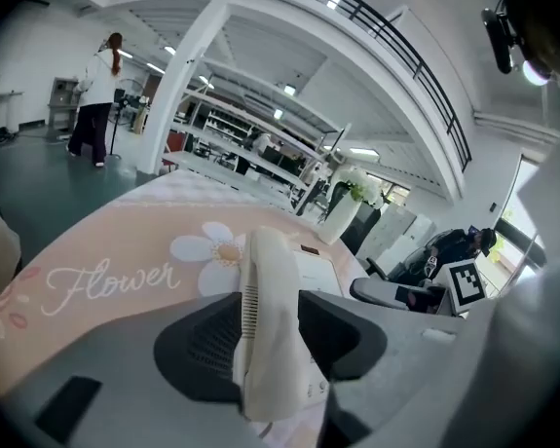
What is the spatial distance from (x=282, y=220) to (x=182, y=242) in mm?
325

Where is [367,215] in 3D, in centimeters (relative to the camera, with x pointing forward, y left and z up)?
(111.0, -71.8, 6.3)

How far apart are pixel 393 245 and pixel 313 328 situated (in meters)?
3.64

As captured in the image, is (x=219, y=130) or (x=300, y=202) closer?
(x=300, y=202)

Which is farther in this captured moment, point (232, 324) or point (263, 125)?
point (263, 125)

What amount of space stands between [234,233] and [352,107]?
340.2 cm

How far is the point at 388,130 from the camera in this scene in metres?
2.23

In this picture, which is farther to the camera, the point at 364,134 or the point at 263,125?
the point at 364,134

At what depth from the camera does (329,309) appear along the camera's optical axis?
79 mm

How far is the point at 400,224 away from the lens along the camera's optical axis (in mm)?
2765

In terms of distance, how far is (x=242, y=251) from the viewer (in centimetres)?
26.1

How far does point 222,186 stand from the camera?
47.1 cm

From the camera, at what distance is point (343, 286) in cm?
32.6

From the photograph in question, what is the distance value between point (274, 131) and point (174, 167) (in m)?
1.82

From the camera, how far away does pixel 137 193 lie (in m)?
0.23

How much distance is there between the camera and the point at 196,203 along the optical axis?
12.21 inches

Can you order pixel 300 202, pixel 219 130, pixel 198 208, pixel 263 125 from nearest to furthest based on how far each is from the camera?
pixel 198 208
pixel 263 125
pixel 300 202
pixel 219 130

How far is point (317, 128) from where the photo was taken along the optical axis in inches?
74.61

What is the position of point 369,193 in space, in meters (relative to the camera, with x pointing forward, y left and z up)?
(0.363, -0.245, 0.082)

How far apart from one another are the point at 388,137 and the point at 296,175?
2.13 meters

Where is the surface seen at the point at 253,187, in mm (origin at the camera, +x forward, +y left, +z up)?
(1986, 366, 510)

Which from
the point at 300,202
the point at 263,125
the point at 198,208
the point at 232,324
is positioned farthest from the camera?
the point at 300,202

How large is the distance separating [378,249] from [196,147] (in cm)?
443.9
